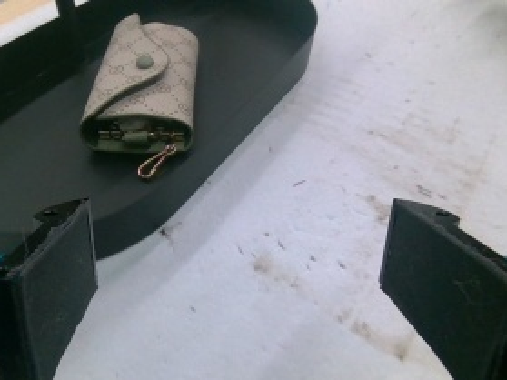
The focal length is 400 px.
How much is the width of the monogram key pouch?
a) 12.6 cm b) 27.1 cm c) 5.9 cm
c) 5.9 cm
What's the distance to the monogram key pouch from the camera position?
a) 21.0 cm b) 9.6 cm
a) 21.0 cm
